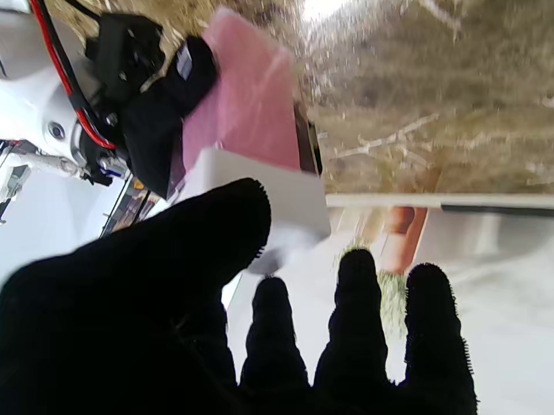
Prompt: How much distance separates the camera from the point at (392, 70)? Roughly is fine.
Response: The point at (392, 70) sits about 13 inches away.

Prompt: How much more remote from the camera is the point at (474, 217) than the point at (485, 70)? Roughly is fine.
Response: About 12 inches further away.

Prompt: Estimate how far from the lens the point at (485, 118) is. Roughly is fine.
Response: Roughly 14 inches from the viewpoint.

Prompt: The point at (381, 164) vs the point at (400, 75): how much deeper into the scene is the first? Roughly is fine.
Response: The point at (381, 164) is 8 inches farther back.

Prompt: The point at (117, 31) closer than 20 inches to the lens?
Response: yes

